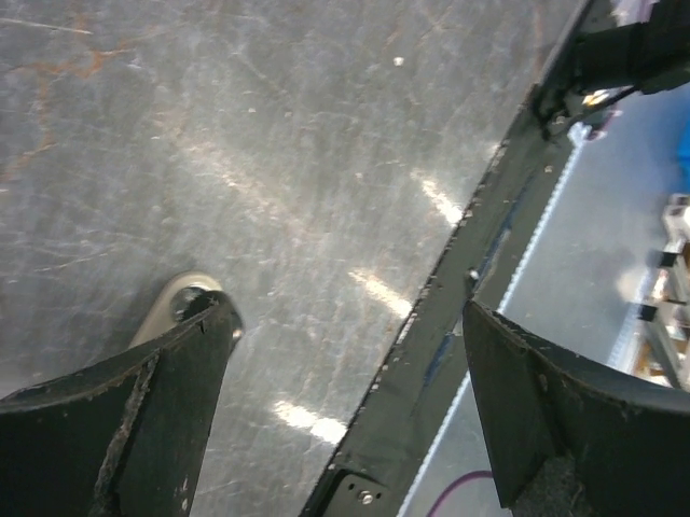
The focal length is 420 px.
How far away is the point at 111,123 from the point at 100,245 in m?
0.066

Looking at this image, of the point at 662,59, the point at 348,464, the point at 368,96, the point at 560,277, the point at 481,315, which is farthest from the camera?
the point at 560,277

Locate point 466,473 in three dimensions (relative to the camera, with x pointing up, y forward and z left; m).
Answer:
(-0.245, 0.480, -0.131)

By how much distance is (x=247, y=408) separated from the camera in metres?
0.302

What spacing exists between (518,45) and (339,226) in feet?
0.927

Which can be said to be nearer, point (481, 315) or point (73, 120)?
point (481, 315)

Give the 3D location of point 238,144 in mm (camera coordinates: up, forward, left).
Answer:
(73, 269, 72)

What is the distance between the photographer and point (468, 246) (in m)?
0.424

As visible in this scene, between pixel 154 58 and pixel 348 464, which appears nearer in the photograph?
pixel 154 58

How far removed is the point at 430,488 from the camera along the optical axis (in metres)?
0.445

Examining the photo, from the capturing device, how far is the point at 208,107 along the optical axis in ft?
0.834

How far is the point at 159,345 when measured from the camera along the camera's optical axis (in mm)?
103

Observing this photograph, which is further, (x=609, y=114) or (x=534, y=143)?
(x=609, y=114)

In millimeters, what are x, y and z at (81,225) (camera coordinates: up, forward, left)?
(18, 224, 144)

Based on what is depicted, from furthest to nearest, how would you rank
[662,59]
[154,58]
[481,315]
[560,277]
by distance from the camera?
[560,277] > [662,59] > [154,58] > [481,315]

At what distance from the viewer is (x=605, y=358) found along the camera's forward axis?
0.672 m

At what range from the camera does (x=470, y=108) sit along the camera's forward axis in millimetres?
398

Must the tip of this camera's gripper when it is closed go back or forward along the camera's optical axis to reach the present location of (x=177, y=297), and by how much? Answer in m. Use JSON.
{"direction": "forward", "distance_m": 0.110}

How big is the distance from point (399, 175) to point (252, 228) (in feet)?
0.453

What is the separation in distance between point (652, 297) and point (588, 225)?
302 mm

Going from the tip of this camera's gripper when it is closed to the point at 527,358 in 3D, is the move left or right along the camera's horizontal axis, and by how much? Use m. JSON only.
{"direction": "right", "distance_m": 0.042}

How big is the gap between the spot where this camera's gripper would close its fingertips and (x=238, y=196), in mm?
156

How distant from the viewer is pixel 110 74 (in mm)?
221

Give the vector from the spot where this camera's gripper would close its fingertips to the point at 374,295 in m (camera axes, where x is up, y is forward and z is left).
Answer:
(-0.011, 0.210, -0.022)

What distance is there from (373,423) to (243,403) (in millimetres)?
134

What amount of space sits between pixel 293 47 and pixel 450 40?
161 mm

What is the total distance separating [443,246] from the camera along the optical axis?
404 millimetres
